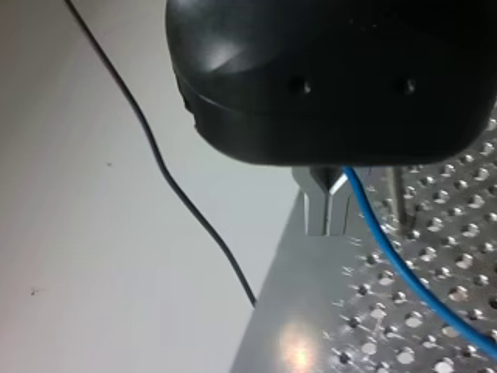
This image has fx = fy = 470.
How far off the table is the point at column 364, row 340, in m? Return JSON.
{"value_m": 0.000}
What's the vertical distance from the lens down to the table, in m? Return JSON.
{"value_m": 0.264}
